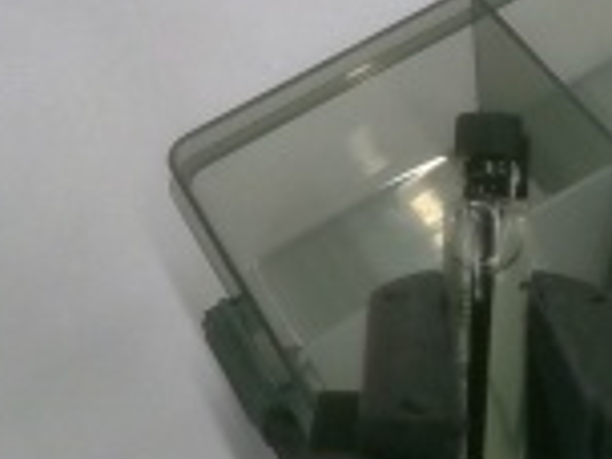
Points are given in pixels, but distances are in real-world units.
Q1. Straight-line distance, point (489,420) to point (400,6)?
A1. About 15.9 centimetres.

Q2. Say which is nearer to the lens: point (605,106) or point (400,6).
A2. Point (605,106).

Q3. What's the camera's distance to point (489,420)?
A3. About 8.6 centimetres.

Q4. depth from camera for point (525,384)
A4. About 8.7 centimetres.

